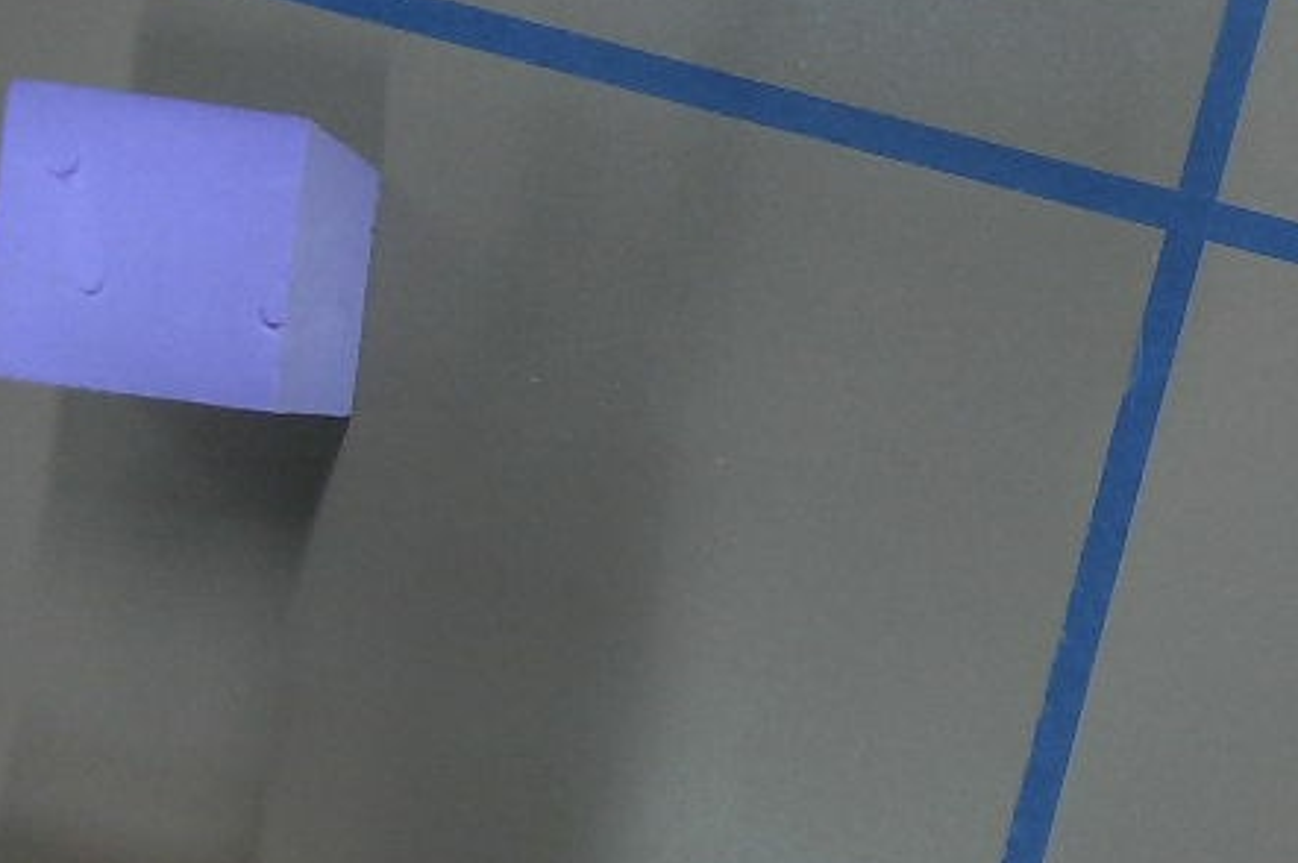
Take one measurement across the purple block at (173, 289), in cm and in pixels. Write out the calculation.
True size ≈ 5.9 cm
Opposite edges: (159, 395), (198, 104)
Apparent size = √((198 - 159)² + (395 - 104)²) = 294 px
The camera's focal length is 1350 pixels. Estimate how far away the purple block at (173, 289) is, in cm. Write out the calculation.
Distance = focal length × true size / apparent size = 1350 × 5.9 / 294 = 27.1 cm
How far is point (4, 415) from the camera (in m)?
0.332
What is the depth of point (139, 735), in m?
0.333
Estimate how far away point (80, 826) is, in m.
0.333
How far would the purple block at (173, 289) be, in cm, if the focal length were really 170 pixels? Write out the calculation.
Distance = focal length × true size / apparent size = 170 × 5.9 / 294 = 3.4 cm
